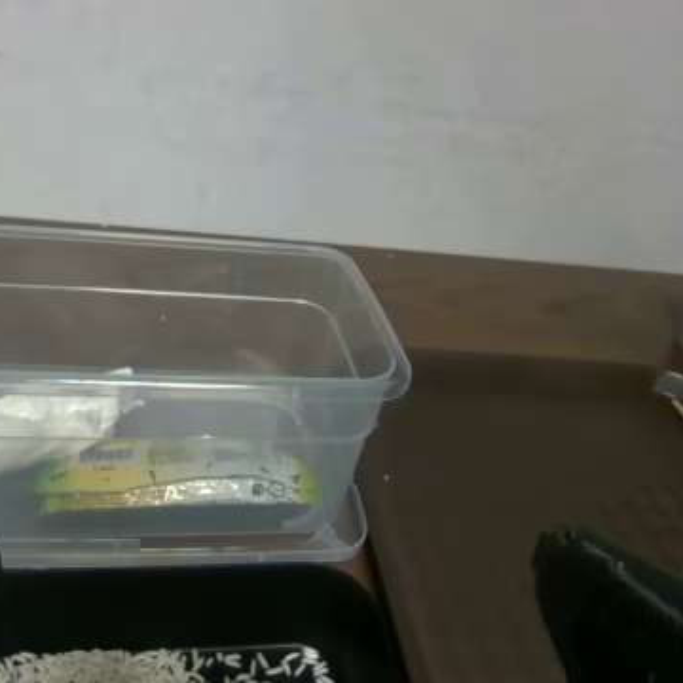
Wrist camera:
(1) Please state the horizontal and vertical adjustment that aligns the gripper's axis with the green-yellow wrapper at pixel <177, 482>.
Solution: left: 39 mm; down: 106 mm
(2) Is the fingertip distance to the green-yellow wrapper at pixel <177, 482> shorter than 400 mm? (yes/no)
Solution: yes
